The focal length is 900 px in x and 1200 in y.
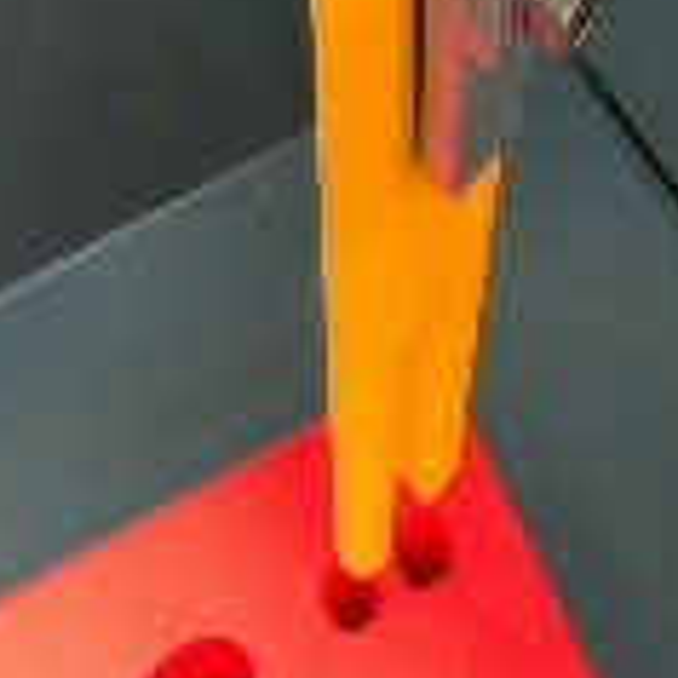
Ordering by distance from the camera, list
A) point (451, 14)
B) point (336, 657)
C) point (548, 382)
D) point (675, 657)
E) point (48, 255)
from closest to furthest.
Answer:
point (451, 14) < point (336, 657) < point (675, 657) < point (548, 382) < point (48, 255)

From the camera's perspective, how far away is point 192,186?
415mm

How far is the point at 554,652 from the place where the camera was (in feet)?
0.893

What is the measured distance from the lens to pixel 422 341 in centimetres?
19.5

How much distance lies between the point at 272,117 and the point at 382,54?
294 mm

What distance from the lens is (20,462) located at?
14.17 inches

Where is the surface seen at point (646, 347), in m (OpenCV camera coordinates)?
(0.130, 0.003, 0.374)

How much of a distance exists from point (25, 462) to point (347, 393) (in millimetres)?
214

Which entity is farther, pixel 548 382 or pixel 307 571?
pixel 548 382

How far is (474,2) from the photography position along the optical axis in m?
0.121

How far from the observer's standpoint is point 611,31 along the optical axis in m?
0.427

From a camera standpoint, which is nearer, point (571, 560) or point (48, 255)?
point (571, 560)

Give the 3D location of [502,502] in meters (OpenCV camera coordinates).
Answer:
(0.053, 0.040, 0.293)

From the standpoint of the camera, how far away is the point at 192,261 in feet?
1.310

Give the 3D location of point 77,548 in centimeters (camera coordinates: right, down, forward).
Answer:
(-9.8, 5.9, 34.4)

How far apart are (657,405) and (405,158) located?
0.248 m

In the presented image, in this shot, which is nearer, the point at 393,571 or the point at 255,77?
the point at 393,571

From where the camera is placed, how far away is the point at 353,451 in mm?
201

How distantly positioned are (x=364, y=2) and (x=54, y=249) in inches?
11.88

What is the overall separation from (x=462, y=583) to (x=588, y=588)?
73mm

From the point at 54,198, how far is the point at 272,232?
0.311ft

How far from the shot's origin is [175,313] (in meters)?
0.388

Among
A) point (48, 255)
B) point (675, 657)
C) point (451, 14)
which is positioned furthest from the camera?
point (48, 255)
